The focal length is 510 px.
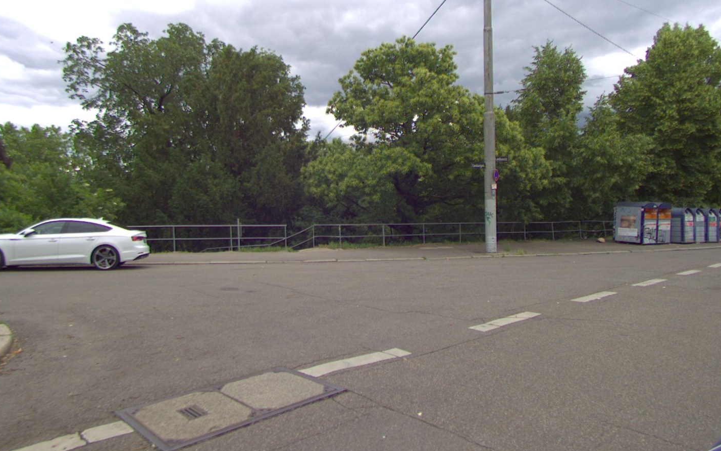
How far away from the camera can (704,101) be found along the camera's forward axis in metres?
29.0

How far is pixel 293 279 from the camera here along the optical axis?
35.8 ft

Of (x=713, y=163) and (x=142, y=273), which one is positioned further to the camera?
(x=713, y=163)

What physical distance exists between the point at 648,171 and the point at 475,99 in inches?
588

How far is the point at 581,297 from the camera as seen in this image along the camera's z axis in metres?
8.99

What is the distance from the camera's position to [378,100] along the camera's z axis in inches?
831

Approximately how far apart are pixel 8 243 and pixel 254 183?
1070 cm

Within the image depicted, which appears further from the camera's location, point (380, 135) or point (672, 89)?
point (672, 89)

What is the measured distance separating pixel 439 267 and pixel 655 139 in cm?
2223

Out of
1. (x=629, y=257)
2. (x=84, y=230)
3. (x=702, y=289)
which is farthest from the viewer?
(x=629, y=257)

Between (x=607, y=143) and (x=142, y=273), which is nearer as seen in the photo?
(x=142, y=273)

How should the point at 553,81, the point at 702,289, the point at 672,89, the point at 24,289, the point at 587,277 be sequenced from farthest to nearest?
the point at 672,89 → the point at 553,81 → the point at 587,277 → the point at 702,289 → the point at 24,289

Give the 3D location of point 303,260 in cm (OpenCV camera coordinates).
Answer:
(-190, 111, 1663)

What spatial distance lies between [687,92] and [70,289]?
3206 centimetres

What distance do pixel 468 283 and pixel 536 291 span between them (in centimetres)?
137

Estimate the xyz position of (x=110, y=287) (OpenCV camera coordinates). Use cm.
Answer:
(-495, 120, 969)

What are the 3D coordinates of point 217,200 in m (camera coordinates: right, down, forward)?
(-5.97, -0.99, 20.68)

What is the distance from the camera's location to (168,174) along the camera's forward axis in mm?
21486

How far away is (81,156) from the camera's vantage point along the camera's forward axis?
195 ft

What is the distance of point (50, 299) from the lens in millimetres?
8399

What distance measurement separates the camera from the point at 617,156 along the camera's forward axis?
24872 millimetres

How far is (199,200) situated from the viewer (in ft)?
67.0

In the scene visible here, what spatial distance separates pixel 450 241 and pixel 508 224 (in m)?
12.3
